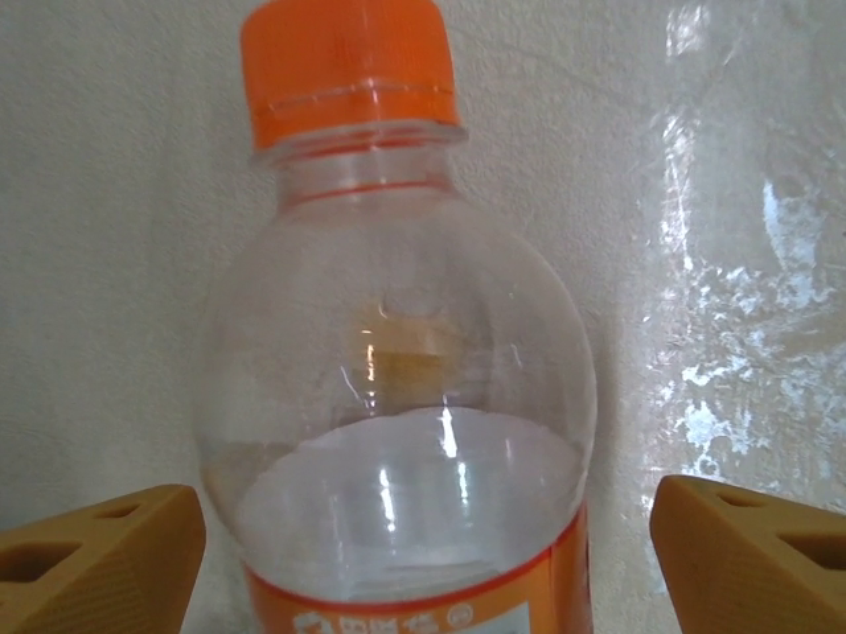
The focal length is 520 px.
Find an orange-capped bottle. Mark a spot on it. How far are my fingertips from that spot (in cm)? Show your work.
Where the fingertips would meet: pixel (422, 501), depth: about 9.4 cm
Orange-capped bottle: pixel (451, 518), depth: about 6.6 cm
Ahead = object depth - fingertip depth = 6.6 - 9.4 = -2.8 cm
Right of the fingertips: about 0.4 cm
Down from the fingertips: about -0.8 cm
Total distance = sqrt(ahead^2 + right^2 + down^2) = sqrt((-2.8)^2 + 0.4^2 + (-0.8)^2) = 2.9 cm
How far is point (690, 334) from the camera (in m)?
0.11
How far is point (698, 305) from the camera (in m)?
0.11
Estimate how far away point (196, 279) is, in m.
0.11
